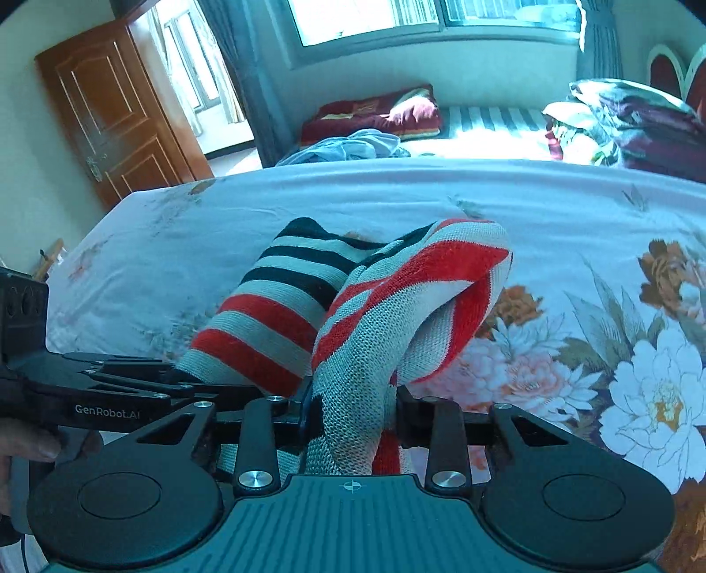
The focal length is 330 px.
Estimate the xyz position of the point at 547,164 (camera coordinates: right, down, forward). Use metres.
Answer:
(0.275, -0.199, 0.374)

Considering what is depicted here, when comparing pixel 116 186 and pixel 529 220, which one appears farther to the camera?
pixel 116 186

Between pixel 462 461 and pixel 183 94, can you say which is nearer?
pixel 462 461

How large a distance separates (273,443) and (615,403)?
239mm

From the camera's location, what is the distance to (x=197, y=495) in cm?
4.9

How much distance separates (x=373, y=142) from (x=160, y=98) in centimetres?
217.8

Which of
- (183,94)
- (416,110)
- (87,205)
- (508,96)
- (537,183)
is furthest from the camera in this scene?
(183,94)

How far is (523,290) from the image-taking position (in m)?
0.267

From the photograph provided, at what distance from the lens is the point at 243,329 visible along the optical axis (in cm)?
21.2

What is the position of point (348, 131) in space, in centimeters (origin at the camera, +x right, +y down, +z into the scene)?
(-1.9, -74.1, 126.5)

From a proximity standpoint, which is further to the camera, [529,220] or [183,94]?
[183,94]

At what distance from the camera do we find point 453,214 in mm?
352

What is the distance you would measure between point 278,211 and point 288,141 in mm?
1637

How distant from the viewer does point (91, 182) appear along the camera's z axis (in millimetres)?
1631

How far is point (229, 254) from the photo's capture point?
0.416 metres

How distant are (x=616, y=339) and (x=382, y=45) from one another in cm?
184.0

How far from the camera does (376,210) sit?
39.6 cm

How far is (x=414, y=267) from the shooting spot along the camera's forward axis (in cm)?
12.3

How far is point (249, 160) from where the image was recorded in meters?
2.810

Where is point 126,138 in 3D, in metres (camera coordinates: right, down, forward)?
(-1.614, -1.187, 1.708)

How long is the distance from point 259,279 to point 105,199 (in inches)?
90.87

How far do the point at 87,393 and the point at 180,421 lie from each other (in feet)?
0.309

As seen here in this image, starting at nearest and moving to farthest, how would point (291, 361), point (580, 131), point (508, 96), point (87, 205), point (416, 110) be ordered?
point (291, 361) < point (580, 131) < point (416, 110) < point (508, 96) < point (87, 205)
